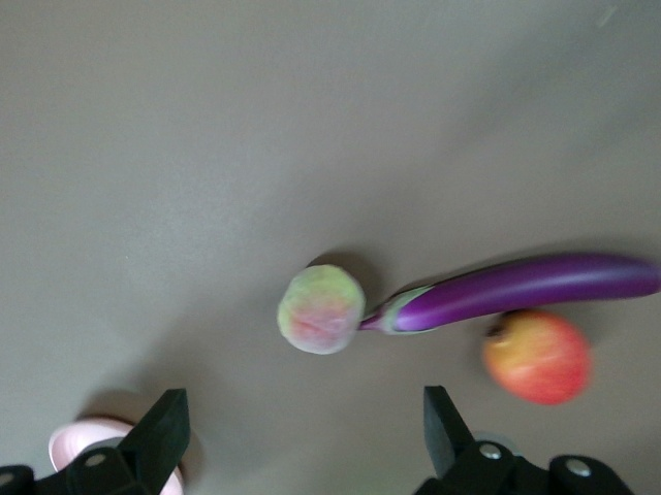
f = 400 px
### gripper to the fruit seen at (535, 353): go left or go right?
Right.

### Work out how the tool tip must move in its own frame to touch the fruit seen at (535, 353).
Right 17.2 cm, down 4.0 cm and forward 14.5 cm.

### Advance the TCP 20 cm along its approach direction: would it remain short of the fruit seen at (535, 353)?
No.

